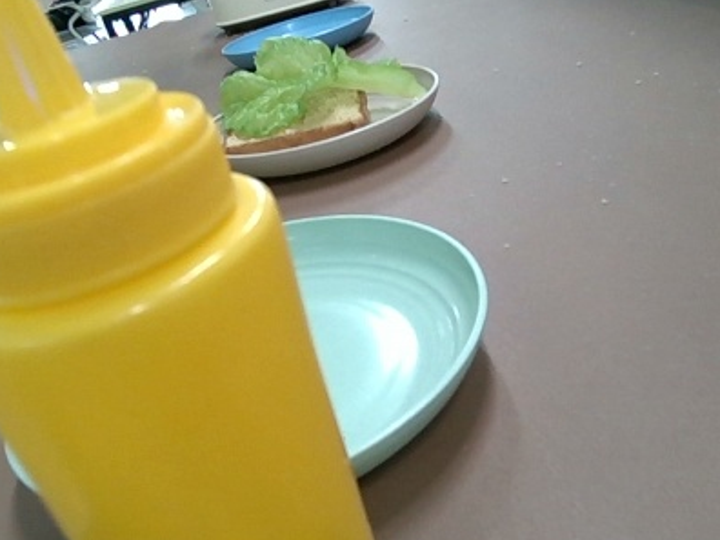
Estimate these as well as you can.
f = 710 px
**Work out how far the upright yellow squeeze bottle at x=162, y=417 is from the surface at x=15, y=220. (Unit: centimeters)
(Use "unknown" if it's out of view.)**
They're about 2.7 centimetres apart.

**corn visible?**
No.

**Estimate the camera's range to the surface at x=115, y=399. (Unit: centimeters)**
That's 7.8 centimetres.

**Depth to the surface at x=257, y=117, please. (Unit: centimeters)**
Depth: 56.0 centimetres.

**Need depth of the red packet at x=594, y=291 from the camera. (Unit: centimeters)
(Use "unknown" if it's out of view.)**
unknown

